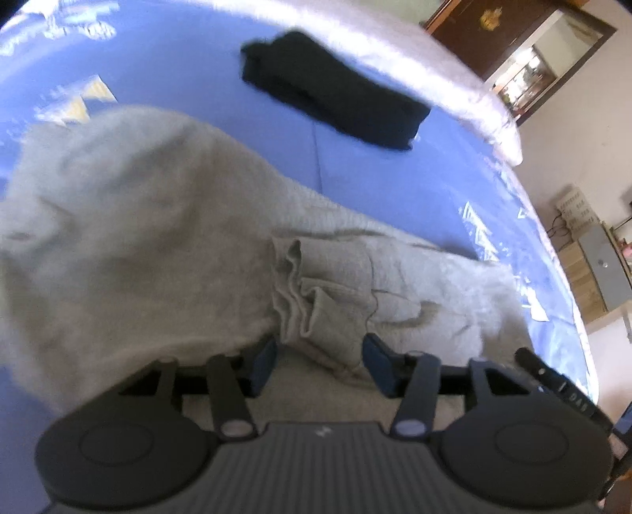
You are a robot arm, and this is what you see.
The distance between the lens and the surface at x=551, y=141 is 57 inches.
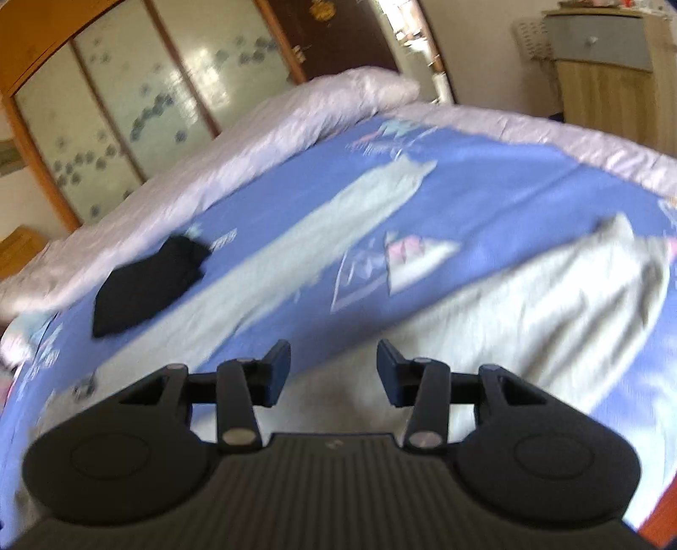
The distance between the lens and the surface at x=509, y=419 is 2 inches.
